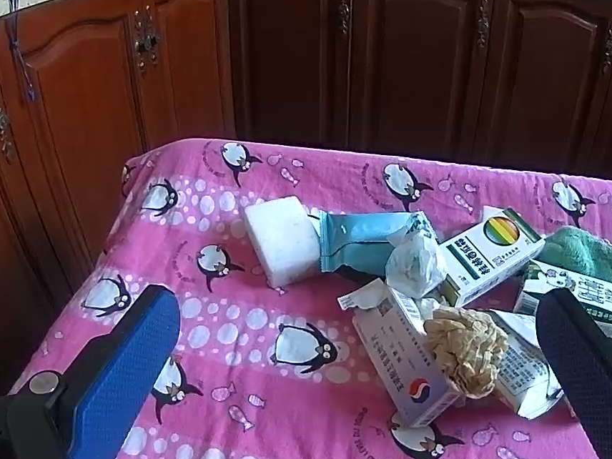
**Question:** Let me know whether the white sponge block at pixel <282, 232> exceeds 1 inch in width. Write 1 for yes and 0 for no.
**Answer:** 1

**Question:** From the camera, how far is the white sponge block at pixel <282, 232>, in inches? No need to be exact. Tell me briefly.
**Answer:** Roughly 16 inches from the viewpoint.

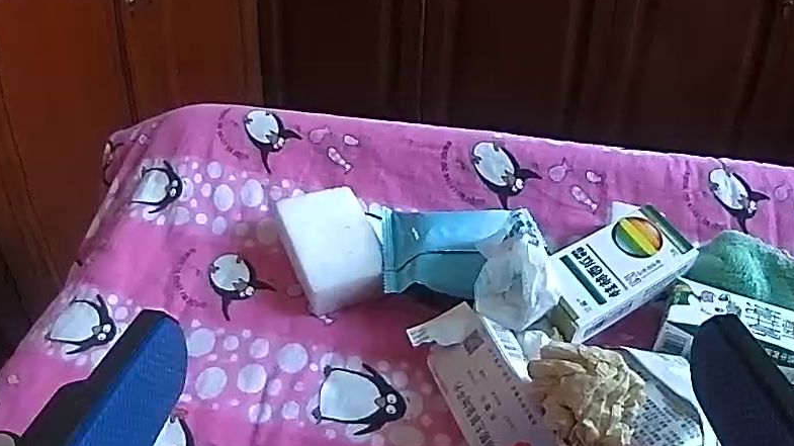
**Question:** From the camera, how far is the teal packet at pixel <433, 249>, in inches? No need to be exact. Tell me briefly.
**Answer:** Roughly 15 inches from the viewpoint.

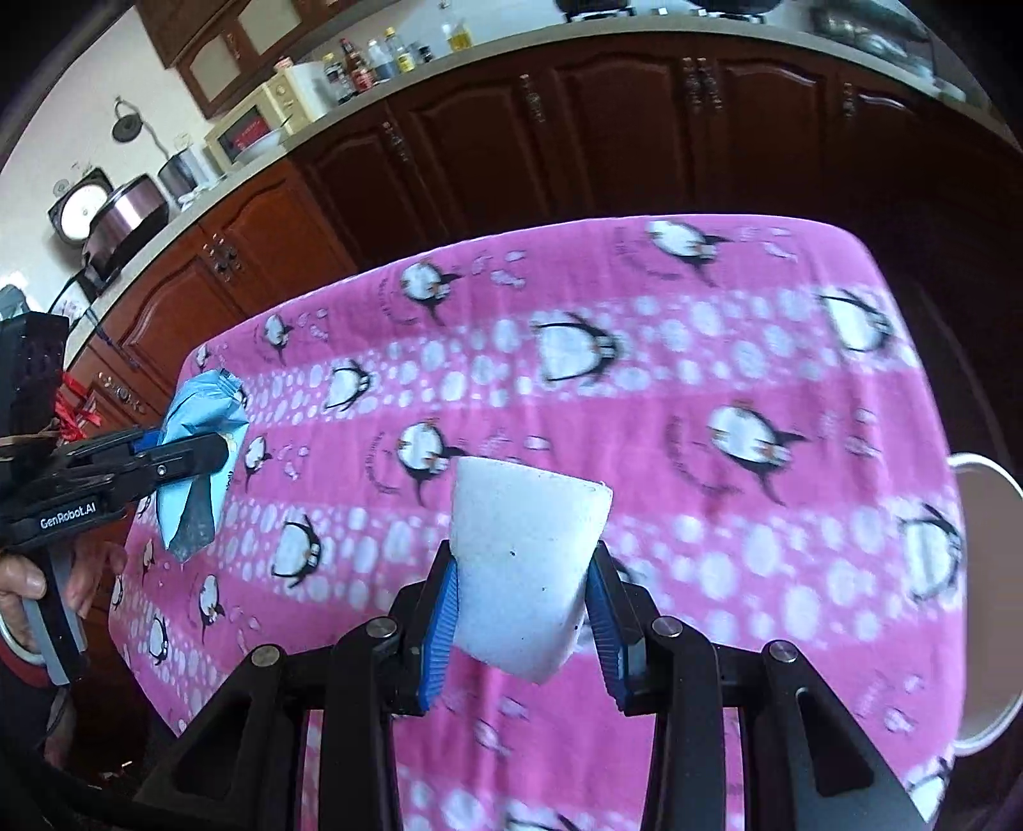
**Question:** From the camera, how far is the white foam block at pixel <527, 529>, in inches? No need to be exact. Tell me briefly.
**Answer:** Roughly 4 inches from the viewpoint.

